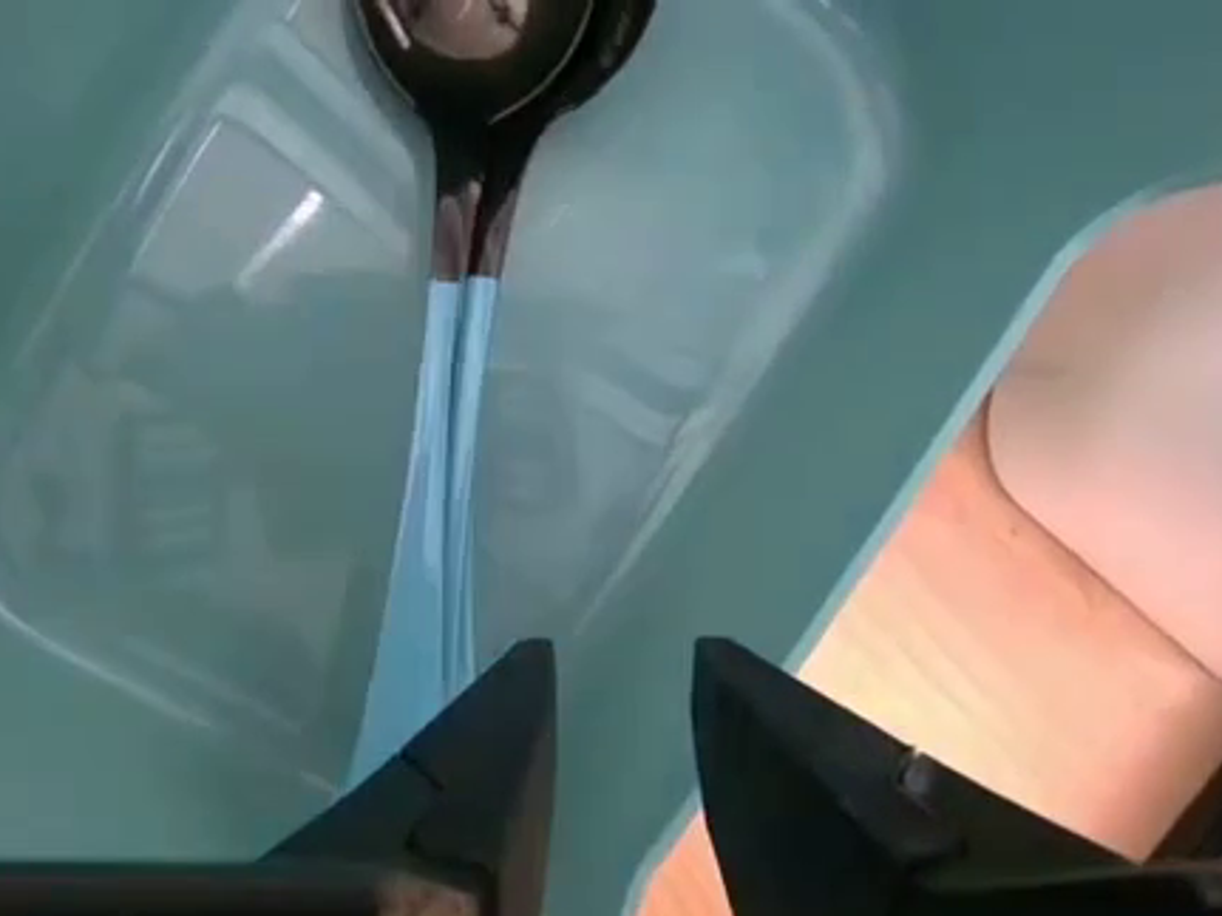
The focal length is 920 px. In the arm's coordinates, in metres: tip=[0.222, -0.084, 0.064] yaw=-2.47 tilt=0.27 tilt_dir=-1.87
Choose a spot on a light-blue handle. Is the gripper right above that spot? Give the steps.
Light-blue handle: at (438, 486)
Going straight down, the gripper lands at: (503, 535)
Gap right in the picture ≈ -0.013 m
Gap up in the picture ≈ 0.011 m
Picture right, in the arm's axes = (cos(yaw), sin(yaw)) = (cos(-2.47), sin(-2.47)) = (-0.783, -0.622)
Picture up, in the arm's axes = (-sin(yaw), cos(yaw)) = (0.622, -0.783)
Move = gap right · picture right + gap up · picture up = -0.013 · (-0.783, -0.622) + 0.011 · (0.622, -0.783) = (0.017, -0.001) m
Goal = tip + move = (0.222, -0.084) + (0.017, -0.001) = (0.239, -0.085) m
Distance to move = √(0.017² + (-0.001)²) = 0.017 m
Lined up (within 0.02 m)? 0.017 < 0.02, so yes
